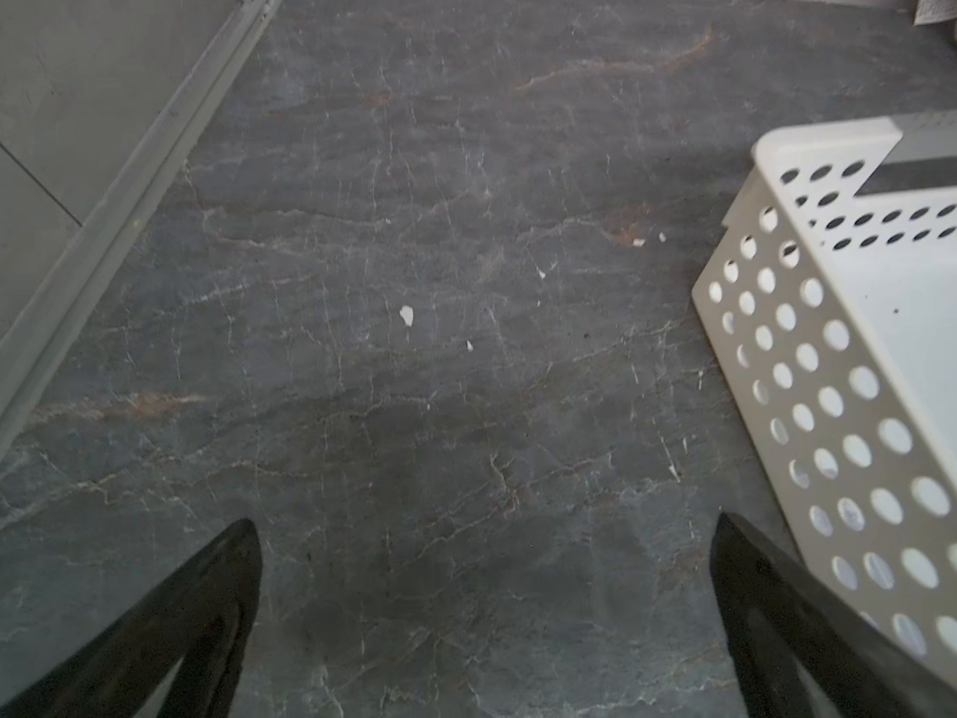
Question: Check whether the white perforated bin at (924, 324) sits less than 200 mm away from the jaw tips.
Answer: No.

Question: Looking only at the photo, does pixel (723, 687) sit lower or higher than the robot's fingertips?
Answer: Lower.

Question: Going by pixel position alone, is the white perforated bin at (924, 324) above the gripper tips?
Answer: Yes.

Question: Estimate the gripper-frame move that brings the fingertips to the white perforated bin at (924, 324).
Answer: 219 mm right; 24 mm down; 135 mm forward.

